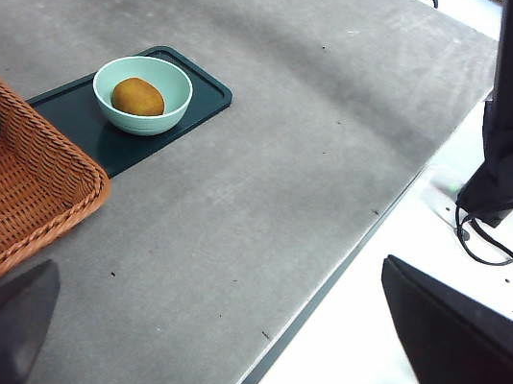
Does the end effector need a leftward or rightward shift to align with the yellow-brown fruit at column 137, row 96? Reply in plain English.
Left, I think.
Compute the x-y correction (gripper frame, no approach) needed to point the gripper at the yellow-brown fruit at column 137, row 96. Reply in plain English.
Shift 10.5 centimeters to the left and 3.8 centimeters down.
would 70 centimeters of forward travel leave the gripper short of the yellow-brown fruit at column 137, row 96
No
